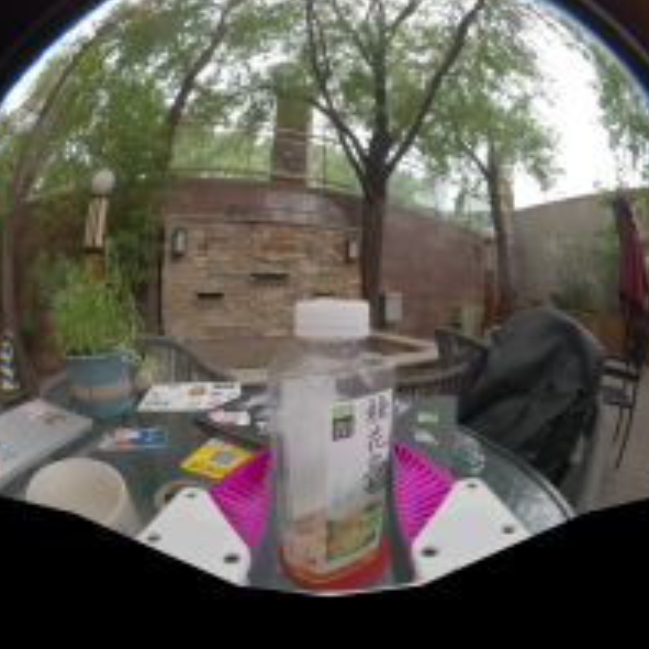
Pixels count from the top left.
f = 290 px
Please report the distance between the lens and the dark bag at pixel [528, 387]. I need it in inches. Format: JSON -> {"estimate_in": 15.2}
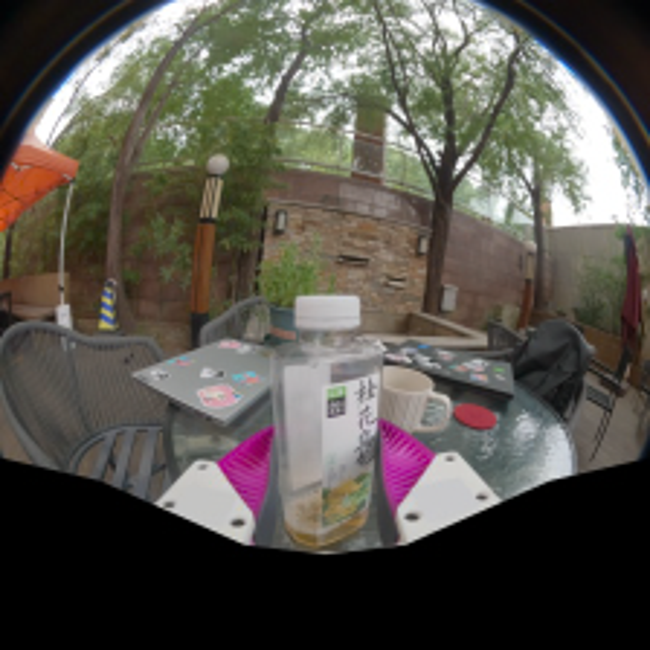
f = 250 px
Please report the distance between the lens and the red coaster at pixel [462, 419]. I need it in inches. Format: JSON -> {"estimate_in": 14.6}
